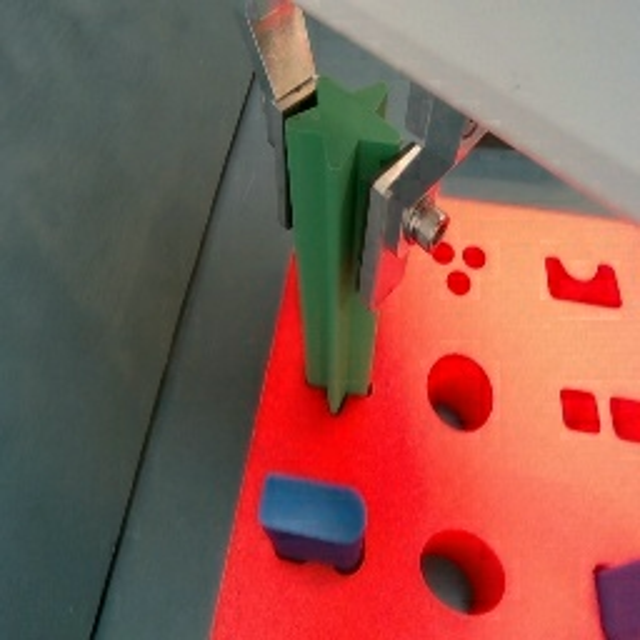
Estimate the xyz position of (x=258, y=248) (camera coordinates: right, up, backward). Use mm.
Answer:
(-46, 47, -333)

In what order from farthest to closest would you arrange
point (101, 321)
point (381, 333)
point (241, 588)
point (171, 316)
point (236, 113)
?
point (236, 113) > point (171, 316) > point (101, 321) > point (381, 333) > point (241, 588)

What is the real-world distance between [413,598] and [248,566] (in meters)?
0.077

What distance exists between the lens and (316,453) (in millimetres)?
207

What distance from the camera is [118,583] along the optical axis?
0.232 metres

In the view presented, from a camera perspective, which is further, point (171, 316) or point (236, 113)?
point (236, 113)

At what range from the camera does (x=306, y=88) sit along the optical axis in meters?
0.135

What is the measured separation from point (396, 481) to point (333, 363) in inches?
2.27

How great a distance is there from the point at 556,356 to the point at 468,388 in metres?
0.049

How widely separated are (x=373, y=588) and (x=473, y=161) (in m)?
0.299

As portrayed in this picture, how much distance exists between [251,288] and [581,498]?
236mm

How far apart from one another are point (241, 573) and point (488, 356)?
0.159 metres

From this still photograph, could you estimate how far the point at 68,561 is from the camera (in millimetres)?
218

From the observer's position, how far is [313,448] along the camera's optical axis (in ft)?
0.681

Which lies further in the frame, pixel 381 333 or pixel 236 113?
pixel 236 113

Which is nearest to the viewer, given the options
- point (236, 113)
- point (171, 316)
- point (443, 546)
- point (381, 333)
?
point (443, 546)

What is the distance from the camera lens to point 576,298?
251mm

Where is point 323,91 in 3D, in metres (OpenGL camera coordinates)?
(0.004, 0.062, -0.140)

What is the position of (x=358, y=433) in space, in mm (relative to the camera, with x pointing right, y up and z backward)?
(25, -45, -210)

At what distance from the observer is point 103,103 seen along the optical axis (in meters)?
0.294

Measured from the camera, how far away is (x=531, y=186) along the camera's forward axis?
34.3 cm

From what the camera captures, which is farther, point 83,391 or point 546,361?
point 83,391

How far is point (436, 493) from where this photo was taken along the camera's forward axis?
0.194 metres
